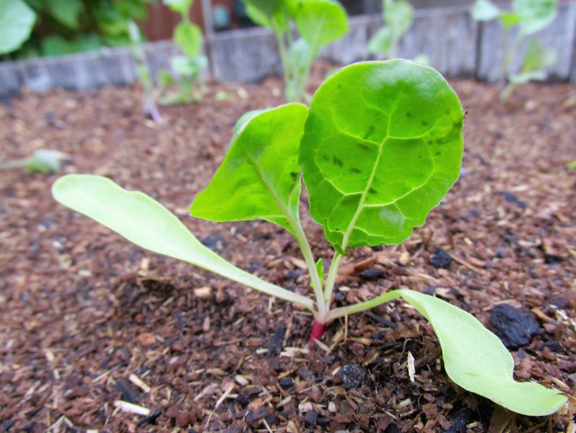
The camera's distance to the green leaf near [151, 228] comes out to 95 mm.
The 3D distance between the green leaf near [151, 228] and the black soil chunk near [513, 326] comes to 53 mm.
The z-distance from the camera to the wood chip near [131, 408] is 91 mm.
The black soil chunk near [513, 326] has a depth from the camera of 90 mm.
